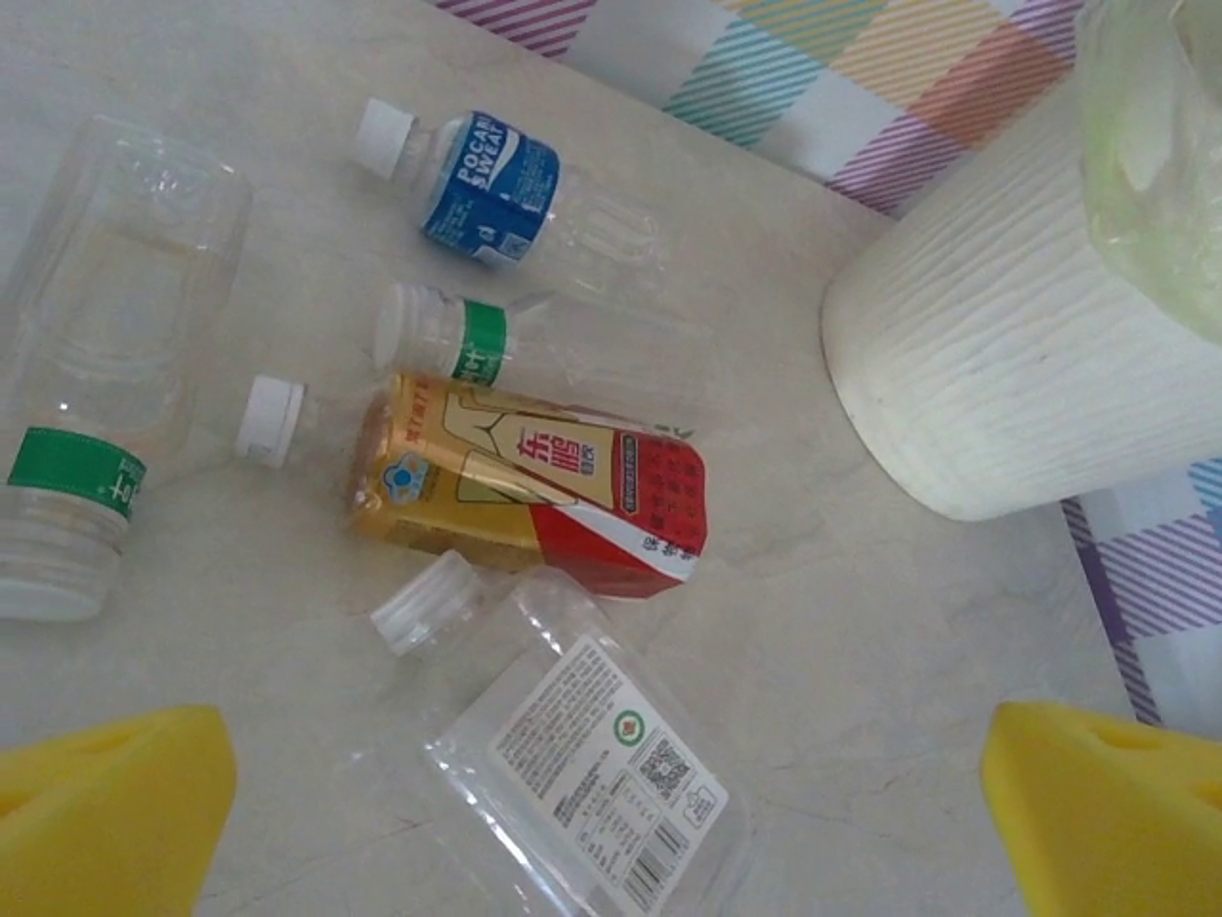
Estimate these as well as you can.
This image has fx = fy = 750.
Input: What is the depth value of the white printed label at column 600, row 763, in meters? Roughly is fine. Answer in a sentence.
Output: The camera is separated from the white printed label at column 600, row 763 by 0.26 m.
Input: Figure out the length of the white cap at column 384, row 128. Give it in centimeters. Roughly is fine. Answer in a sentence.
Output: Physically, the white cap at column 384, row 128 is about 3 cm in length.
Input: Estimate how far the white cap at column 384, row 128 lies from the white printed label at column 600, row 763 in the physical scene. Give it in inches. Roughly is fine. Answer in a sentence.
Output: The actual distance between the white printed label at column 600, row 763 and the white cap at column 384, row 128 is close to 11 in.
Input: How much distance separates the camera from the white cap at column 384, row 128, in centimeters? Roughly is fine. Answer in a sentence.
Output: The distance between the lens and the white cap at column 384, row 128 is 33 cm.
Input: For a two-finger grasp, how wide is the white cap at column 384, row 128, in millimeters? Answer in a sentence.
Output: The white cap at column 384, row 128 is approximately 20 mm in width.
